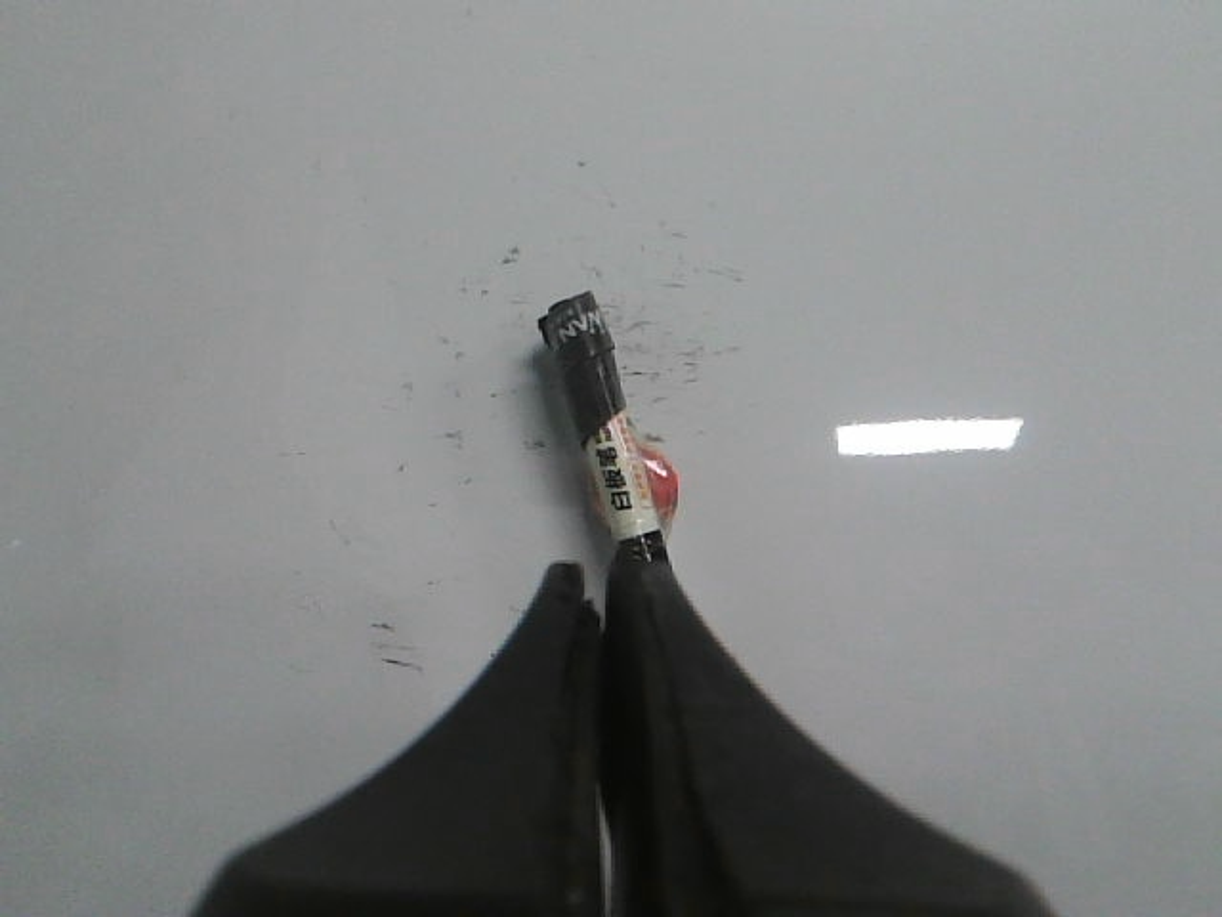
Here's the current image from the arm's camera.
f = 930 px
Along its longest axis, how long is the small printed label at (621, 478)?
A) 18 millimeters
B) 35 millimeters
B)
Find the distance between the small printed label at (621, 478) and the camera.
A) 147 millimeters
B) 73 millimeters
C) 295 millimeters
C)
